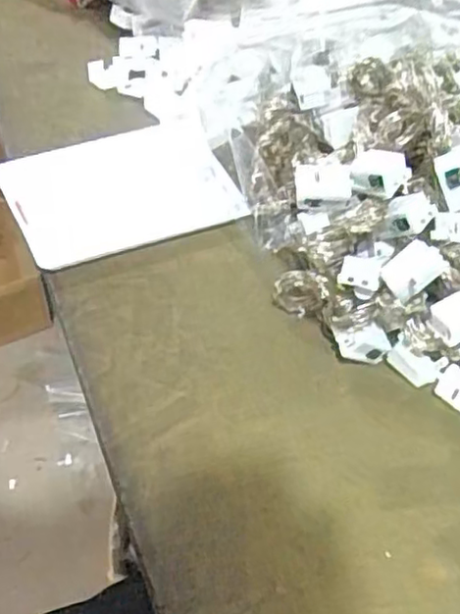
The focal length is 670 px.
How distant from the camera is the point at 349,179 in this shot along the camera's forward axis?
1.102 ft

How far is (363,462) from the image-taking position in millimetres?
307

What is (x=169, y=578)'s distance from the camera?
26.2 centimetres

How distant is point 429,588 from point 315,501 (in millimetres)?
57

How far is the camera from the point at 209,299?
364 millimetres

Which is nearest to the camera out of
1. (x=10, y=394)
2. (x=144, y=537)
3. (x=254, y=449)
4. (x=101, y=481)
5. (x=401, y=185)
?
(x=144, y=537)

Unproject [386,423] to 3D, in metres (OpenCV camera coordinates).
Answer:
(0.077, 0.057, 0.323)

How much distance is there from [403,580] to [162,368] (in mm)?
146

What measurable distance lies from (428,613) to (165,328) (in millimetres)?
179

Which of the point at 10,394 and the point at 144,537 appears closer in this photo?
the point at 144,537

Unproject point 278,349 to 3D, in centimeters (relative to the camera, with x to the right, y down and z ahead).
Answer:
(2.5, 2.2, 34.6)

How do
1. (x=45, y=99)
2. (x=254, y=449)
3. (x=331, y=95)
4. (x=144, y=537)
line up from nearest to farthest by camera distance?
(x=144, y=537) < (x=254, y=449) < (x=331, y=95) < (x=45, y=99)

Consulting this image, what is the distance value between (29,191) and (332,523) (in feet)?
0.825

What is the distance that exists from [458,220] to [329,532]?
0.519ft

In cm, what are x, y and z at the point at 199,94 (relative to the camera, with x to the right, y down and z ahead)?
(-2.1, -14.7, 46.8)

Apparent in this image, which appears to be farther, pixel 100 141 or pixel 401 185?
pixel 100 141

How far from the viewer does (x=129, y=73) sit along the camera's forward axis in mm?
495

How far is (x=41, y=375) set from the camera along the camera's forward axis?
1146 mm

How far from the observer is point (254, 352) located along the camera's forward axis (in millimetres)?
344

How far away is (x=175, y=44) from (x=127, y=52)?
36mm

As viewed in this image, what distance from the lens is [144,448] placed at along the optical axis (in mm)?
300

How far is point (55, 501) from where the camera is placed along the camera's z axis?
100.8 centimetres

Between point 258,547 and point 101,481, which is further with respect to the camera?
point 101,481
